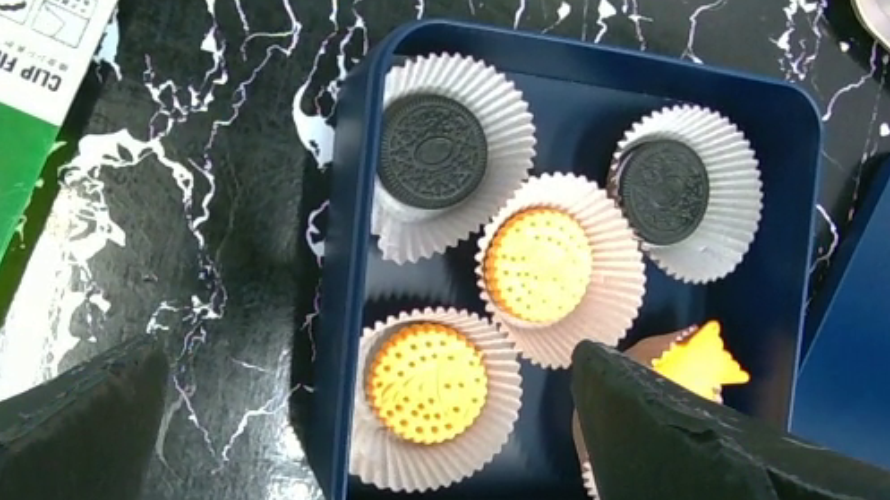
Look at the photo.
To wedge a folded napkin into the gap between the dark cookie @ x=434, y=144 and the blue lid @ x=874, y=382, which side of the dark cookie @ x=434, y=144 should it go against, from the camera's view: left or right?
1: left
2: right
2: right
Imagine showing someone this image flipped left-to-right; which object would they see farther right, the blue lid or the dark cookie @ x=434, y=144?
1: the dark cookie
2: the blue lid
1: the dark cookie
